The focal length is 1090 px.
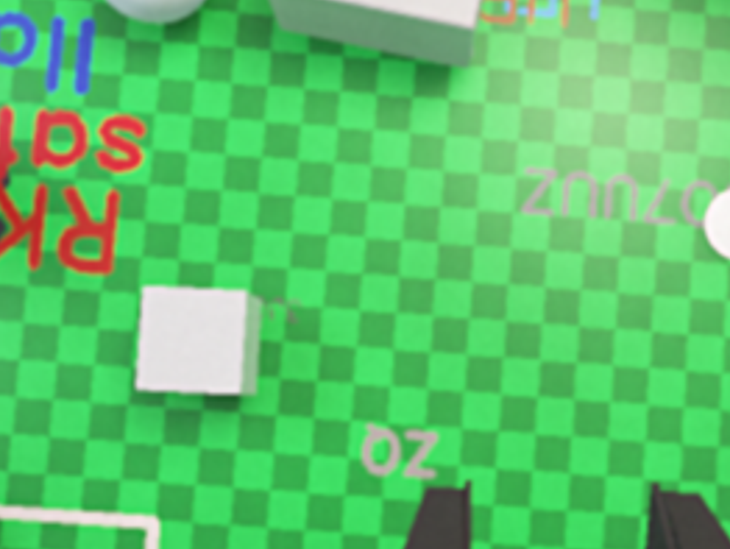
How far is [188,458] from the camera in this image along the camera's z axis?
363 mm

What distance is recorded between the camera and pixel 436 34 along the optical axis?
344 millimetres

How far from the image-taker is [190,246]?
14.59 inches

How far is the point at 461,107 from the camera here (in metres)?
0.371

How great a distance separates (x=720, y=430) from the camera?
353 millimetres

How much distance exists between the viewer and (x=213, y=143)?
37.4 centimetres

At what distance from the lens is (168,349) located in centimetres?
33.6

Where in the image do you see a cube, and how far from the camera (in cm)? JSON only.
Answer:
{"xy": [199, 341], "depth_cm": 33.6}
